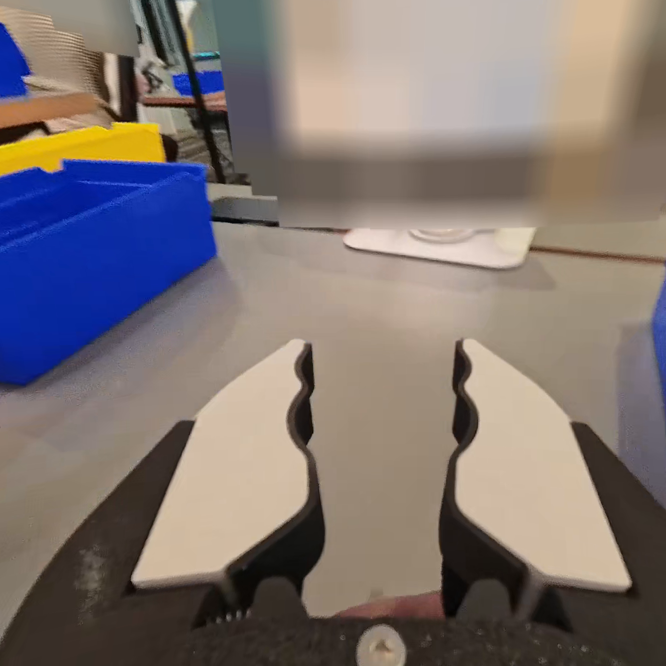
which of the point at (230, 497) and the point at (368, 336) does the camera see from farther away
Answer in a sentence.
Comparing how far the point at (230, 497) and the point at (368, 336) are from the camera, the farther is the point at (368, 336).

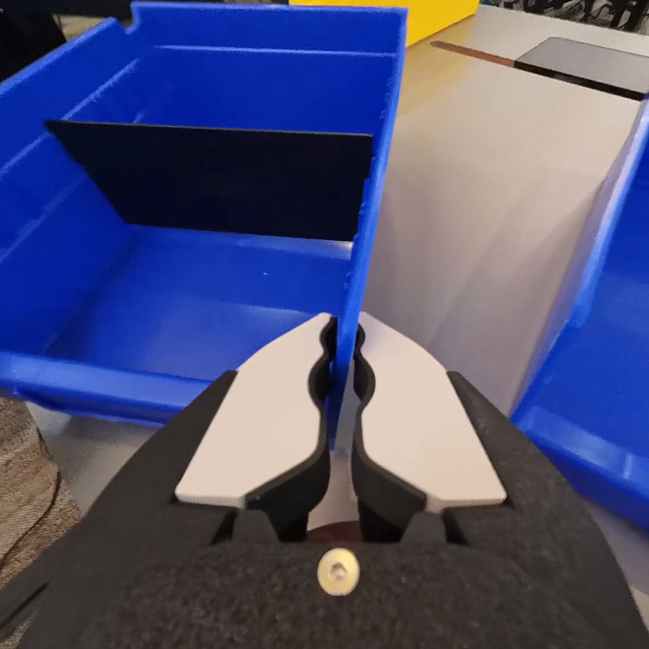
which of the grey table near (483, 201) and the black divider near (220, 175) does the camera see from farther away
Answer in a sentence.
Comparing how far the grey table near (483, 201) and the black divider near (220, 175) are from the camera, the farther is the grey table.

